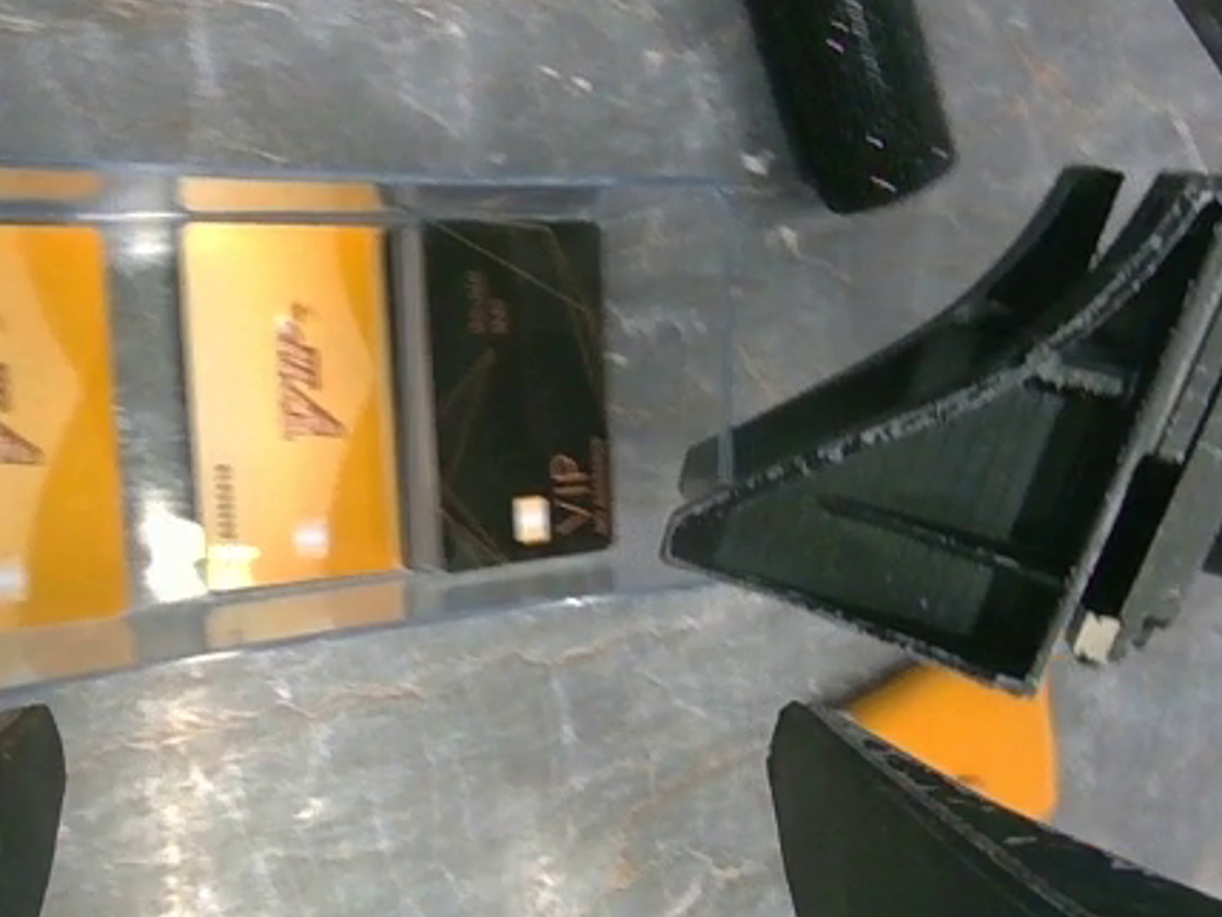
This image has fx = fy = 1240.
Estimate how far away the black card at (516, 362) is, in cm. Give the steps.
Real size ≈ 8.4 cm
Endpoints: (510, 223), (526, 558)
Size in pixels = √((526 − 510)² + (558 − 223)²) = 335 px
Depth = focal length × real size / size in pixels = 1240 × 8.4 / 335 = 31.1 cm
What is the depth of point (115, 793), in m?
0.294
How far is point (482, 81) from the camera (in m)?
0.318
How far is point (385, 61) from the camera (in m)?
0.305
